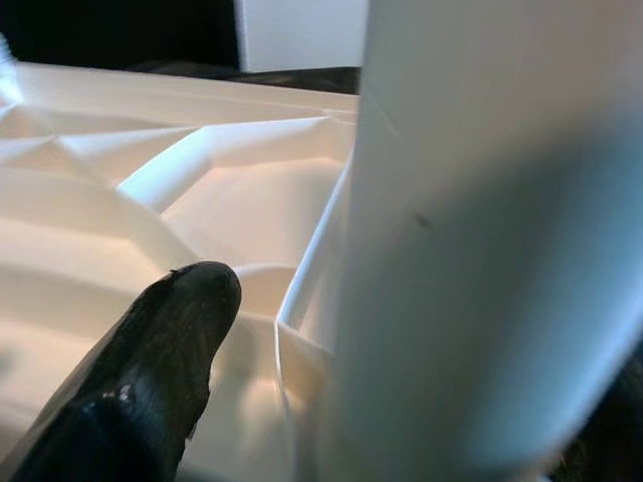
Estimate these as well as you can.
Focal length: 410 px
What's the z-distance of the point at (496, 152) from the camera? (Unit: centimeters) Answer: 4.3
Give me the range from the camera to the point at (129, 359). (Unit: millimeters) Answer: 60
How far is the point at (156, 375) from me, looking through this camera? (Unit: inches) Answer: 2.4
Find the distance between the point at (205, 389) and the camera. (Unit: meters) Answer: 0.075
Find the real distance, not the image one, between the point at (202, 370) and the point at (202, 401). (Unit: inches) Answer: 0.2
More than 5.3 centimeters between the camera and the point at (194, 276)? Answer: Yes
